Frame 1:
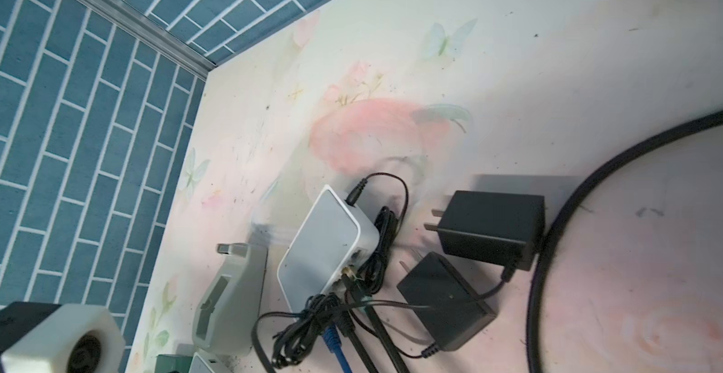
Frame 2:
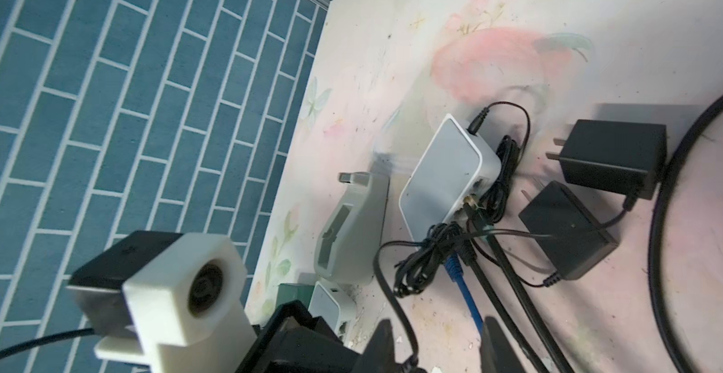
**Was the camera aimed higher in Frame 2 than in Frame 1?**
No

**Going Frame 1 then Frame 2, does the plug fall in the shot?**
No

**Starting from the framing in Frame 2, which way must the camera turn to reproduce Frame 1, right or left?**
Right

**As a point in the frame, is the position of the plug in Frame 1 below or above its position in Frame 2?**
Below

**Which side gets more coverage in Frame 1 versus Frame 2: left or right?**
Right

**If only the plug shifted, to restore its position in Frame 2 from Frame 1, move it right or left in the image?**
Right

